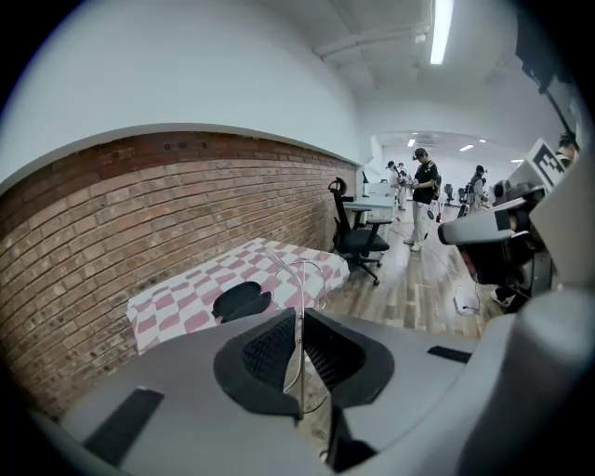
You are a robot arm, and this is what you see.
camera-to-surface at [288, 228] distance (metres):
1.250
est. distance the surface at [323, 222] to the case near [240, 300] (metres):
1.553
farther from lens, the case near [240, 300] or the surface at [279, 283]:
surface at [279, 283]
direct distance the surface at [215, 165]–the surface at [279, 283] (metres):
0.704
camera-to-surface at [387, 299] distance (metres):
1.192
the surface at [378, 191] camera distance (metres):
3.160
farther from camera (the surface at [215, 165] vs the surface at [323, 222]):
surface at [323, 222]
